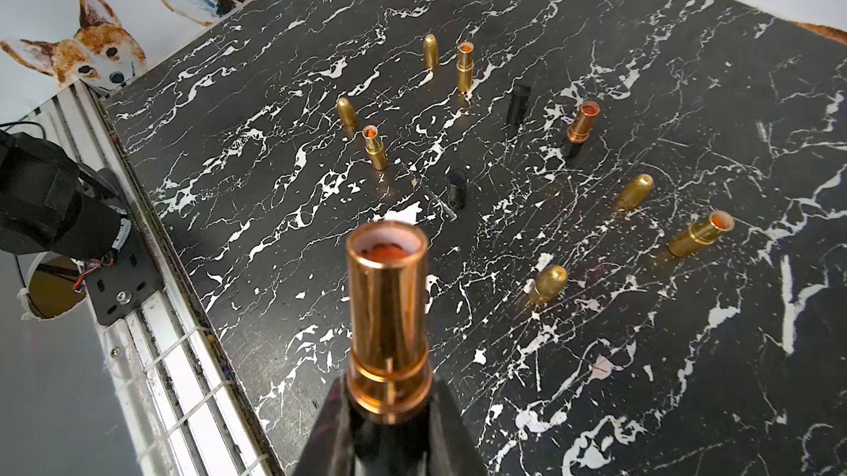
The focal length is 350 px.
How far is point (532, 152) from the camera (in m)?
0.384
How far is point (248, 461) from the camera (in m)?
0.301
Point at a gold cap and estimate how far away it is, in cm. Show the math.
Position in the image: (390, 374)
Opposite edges: (388, 221), (389, 423)
Apparent span = √((389 - 388)² + (423 - 221)²) = 202 px
True span ≈ 3.9 cm
Depth = focal length × true span / apparent span = 350 × 3.9 / 202 = 6.8 cm
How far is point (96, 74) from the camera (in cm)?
58.8
